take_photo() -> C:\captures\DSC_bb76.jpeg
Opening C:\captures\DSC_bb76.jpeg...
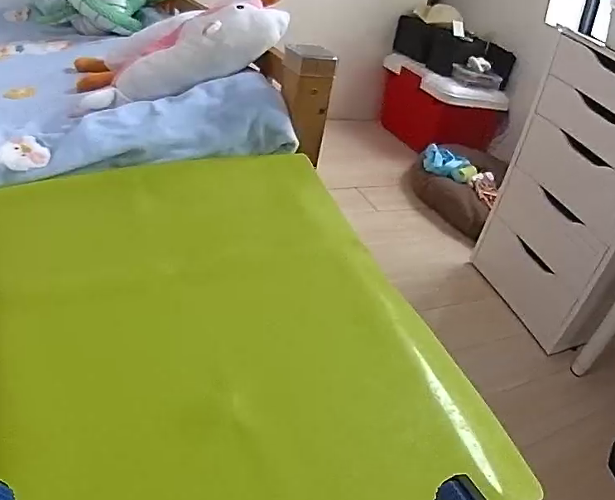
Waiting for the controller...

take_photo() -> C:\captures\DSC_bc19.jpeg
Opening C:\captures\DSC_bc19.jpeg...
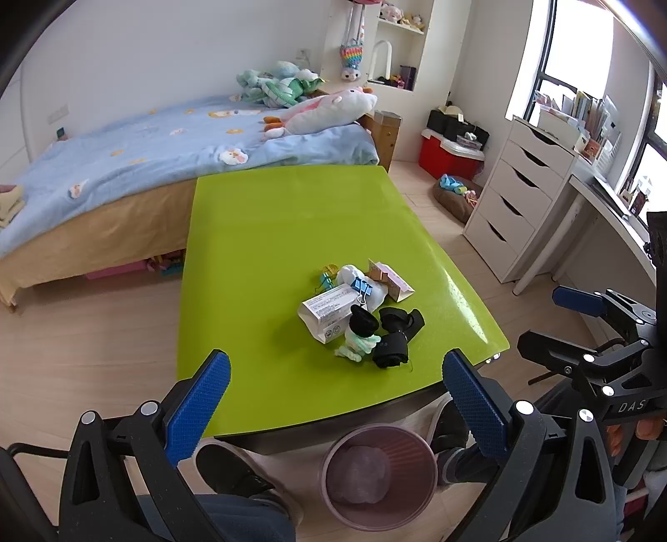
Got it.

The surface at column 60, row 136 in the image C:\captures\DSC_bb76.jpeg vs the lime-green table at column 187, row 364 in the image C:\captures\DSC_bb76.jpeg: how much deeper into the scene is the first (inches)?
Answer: 9.5 inches
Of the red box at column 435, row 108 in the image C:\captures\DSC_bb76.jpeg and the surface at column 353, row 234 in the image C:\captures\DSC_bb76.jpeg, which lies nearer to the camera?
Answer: The surface at column 353, row 234 in the image C:\captures\DSC_bb76.jpeg
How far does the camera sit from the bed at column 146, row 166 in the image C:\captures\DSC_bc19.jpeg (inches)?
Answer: 19.9 inches
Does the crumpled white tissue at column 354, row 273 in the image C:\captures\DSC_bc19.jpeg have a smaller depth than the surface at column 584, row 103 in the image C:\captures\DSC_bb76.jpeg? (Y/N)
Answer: Y
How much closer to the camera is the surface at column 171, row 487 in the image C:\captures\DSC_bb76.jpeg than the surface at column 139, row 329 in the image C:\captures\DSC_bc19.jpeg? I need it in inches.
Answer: 12.7 inches
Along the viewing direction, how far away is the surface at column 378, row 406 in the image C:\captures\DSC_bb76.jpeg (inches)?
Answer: 16.9 inches
